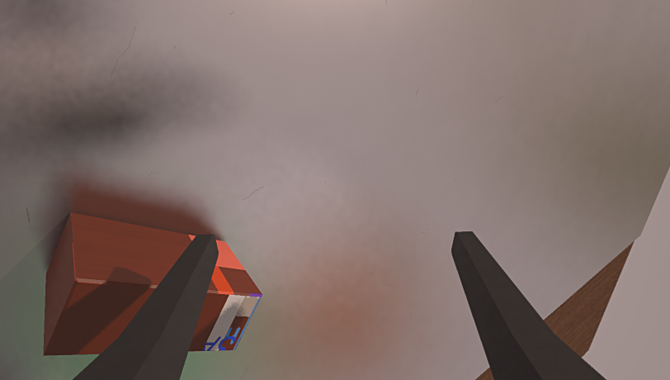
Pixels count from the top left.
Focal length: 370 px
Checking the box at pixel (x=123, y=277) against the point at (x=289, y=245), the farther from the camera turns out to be the point at (x=289, y=245).
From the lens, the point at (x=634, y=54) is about 393 mm away.
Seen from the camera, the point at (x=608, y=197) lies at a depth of 527 mm.
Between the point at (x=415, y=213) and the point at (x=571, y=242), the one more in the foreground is the point at (x=415, y=213).
